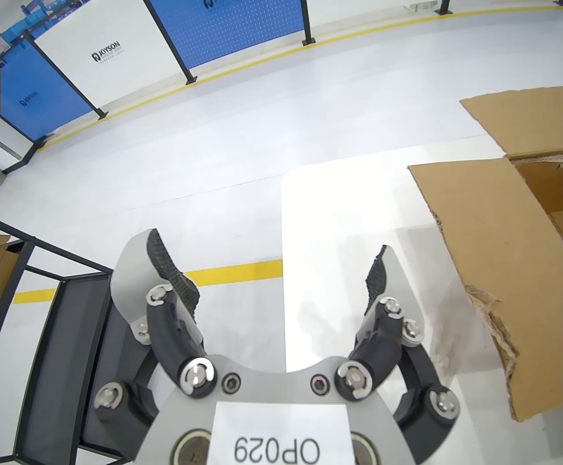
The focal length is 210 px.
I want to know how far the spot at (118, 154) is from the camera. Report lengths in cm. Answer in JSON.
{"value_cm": 198.5}

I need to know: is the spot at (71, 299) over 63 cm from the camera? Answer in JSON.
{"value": true}

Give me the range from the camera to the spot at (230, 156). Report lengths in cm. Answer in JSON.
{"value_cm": 157.0}

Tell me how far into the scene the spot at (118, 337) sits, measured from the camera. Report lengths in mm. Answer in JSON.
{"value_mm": 779}

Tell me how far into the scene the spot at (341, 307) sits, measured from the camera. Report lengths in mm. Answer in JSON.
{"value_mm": 333}

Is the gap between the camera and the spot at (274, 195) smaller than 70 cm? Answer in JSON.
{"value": false}

